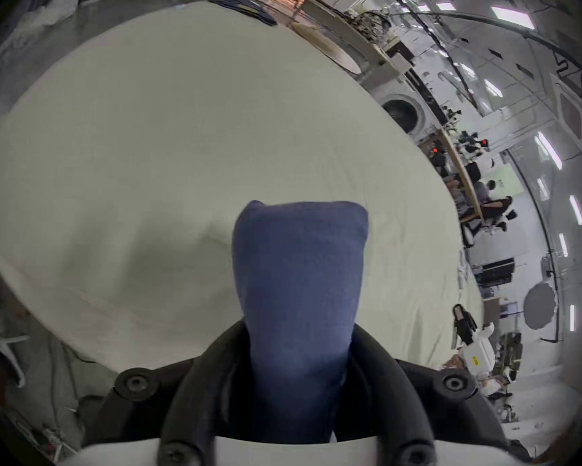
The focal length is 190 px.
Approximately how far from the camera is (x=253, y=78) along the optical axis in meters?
0.318

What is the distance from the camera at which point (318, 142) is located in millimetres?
379

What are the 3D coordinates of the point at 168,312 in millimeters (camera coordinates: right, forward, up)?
(-133, 175, -89)

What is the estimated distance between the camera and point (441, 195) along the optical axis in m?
0.968

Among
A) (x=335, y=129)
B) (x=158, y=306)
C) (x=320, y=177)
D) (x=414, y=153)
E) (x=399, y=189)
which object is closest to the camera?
(x=158, y=306)

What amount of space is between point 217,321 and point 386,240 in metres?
0.407

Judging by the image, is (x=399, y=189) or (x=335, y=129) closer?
(x=335, y=129)

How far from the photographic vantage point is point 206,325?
0.638 ft

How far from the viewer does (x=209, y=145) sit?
0.794ft

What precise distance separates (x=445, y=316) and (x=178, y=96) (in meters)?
1.085

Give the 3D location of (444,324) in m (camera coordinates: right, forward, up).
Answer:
(0.634, 0.589, -0.395)

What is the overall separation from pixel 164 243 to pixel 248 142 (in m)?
0.193

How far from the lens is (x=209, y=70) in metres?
0.261

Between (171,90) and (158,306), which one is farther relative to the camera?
(171,90)

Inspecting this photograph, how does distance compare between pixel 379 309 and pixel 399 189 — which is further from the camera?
pixel 399 189

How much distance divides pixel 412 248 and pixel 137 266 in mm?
650

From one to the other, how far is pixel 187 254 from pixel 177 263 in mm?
16

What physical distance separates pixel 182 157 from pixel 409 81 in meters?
1.581

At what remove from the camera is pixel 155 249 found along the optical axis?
0.181 m

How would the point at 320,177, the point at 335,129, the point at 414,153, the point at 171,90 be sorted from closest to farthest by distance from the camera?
the point at 171,90 → the point at 320,177 → the point at 335,129 → the point at 414,153

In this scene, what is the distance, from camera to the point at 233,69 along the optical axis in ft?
0.964

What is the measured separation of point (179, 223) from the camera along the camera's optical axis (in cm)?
20.2

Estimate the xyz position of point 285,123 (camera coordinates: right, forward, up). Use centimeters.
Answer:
(-1.1, 33.5, 21.0)
